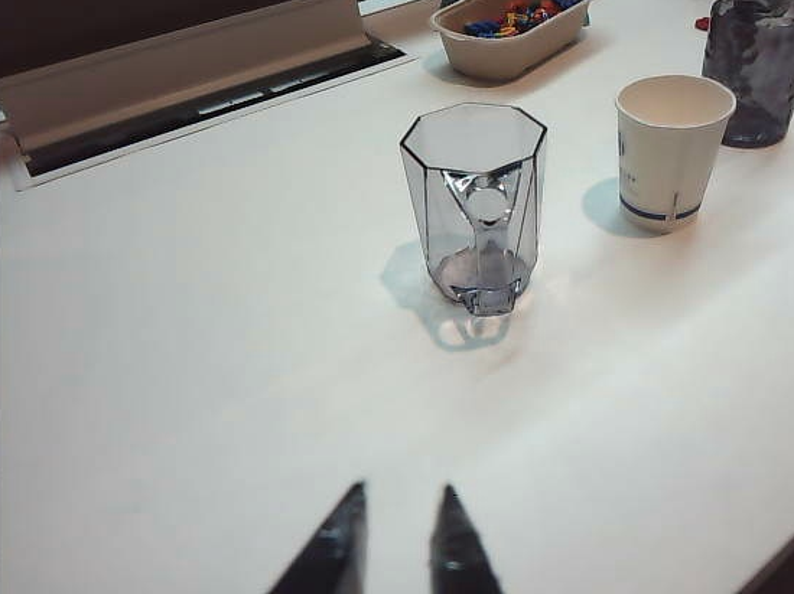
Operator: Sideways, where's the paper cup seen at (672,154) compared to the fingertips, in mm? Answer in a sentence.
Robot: For the fingers to line up with the paper cup seen at (672,154), the hand should shift 131 mm right.
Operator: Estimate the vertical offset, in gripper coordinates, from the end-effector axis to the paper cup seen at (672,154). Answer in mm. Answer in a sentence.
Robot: The TCP, moving up or down in the end effector's frame to center on the paper cup seen at (672,154), needs to go 62 mm down.
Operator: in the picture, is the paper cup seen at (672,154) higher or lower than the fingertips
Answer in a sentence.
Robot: In the picture, the paper cup seen at (672,154) appears higher than the fingertips.
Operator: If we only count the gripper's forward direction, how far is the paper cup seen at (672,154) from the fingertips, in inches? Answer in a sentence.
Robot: The approach-axis offset between the TCP and the paper cup seen at (672,154) is 12 in.
